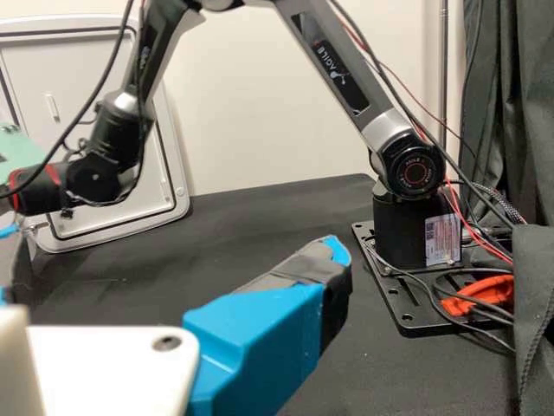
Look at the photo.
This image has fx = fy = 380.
**Question:** Which object has the greater depth, the surface at (253,224) or the surface at (419,184)?
**Answer:** The surface at (253,224)

**Question:** How much distance separates the camera from the surface at (254,170) in centimetres?
**Answer:** 84.3 centimetres

**Question:** depth from camera for the surface at (195,135)
[centimetres]
**Answer:** 80.7 centimetres

